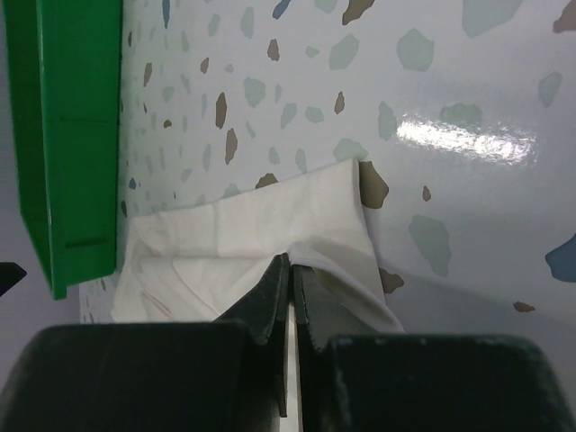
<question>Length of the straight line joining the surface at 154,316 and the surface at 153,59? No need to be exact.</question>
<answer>202 mm</answer>
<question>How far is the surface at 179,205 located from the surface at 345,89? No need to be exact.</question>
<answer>165 mm</answer>
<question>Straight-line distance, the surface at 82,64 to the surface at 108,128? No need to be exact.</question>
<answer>58 mm</answer>
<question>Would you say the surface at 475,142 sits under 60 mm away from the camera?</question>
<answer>no</answer>
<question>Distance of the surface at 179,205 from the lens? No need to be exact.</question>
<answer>261 mm</answer>
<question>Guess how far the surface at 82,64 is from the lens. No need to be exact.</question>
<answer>294 mm</answer>
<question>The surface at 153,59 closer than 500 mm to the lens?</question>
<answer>yes</answer>
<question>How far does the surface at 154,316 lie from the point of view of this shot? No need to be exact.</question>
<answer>285 mm</answer>
